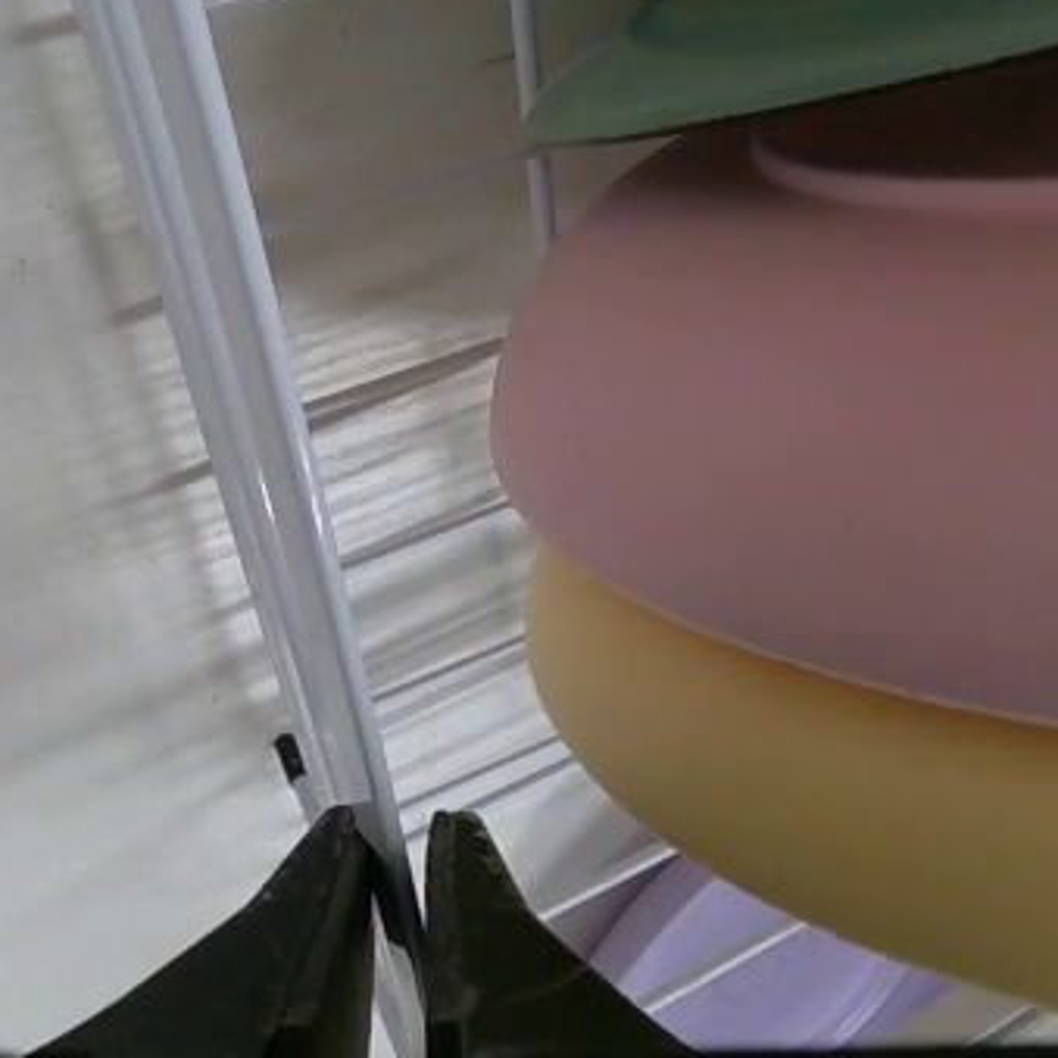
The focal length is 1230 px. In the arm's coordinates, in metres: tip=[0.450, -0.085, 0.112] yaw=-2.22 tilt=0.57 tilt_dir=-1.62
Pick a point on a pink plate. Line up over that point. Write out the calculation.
Pink plate: pixel (1037, 419)
Spot straight below the gripper: (164, 537)
Gap right in the picture ~ 0.039 m
Gap up in the picture ~ 0.060 m
Picture right, in the arm's axes = (cos(yaw), sin(yaw)) = (cos(-2.22), sin(-2.22)) = (-0.605, -0.797)
Picture up, in the arm's axes = (-sin(yaw), cos(yaw)) = (0.797, -0.605)
Move = gap right * picture right + gap up * picture up = 0.039 * (-0.605, -0.797) + 0.060 * (0.797, -0.605) = (0.024, -0.067) m
Goal = tip + move = (0.450, -0.085) + (0.024, -0.067) = (0.474, -0.152) m
Distance to move = sqrt(0.024**2 + (-0.067)**2) = 0.071 m
Lined up already (within 0.02 m)? 0.071 >= 0.02, so no
